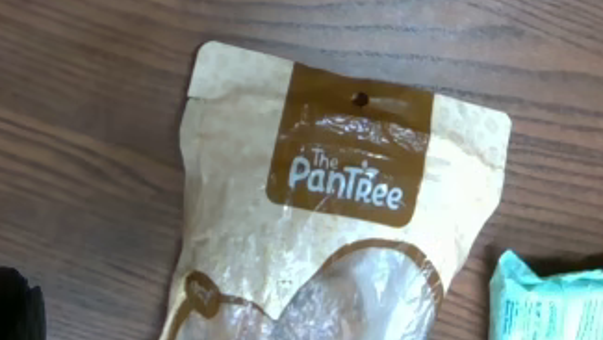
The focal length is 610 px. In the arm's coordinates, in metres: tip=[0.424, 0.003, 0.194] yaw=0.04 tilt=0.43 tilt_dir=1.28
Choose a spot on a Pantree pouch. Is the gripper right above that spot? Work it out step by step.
Pantree pouch: pixel (346, 168)
Going straight down, the gripper lands at: (266, 149)
Offset right in the picture ≈ 0.035 m
Offset up in the picture ≈ -0.008 m
Picture right, in the arm's axes = (cos(yaw), sin(yaw)) = (cos(0.04), sin(0.04)) = (0.999, 0.040)
Picture up, in the arm's axes = (-sin(yaw), cos(yaw)) = (-0.040, 0.999)
Move = offset right · picture right + offset up · picture up = 0.035 · (0.999, 0.040) + (-0.008) · (-0.040, 0.999) = (0.035, -0.007) m
New position = tip + move = (0.424, 0.003) + (0.035, -0.007) = (0.459, -0.004) m
Distance to move = √(0.035² + (-0.007)²) = 0.036 m
Lined up (within 0.02 m)? 0.036 ≥ 0.02, so no
